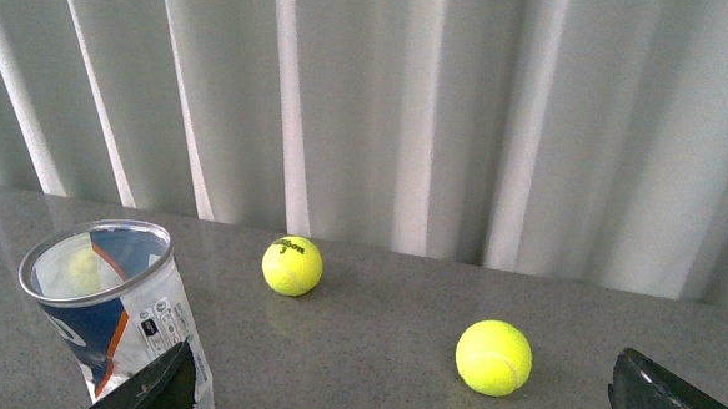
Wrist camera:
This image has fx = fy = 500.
State the distance between the gripper fingertips and the can. In cm, please. Roughly is fine. Use a full sentence.

The separation between the fingertips and the can measures 21 cm.

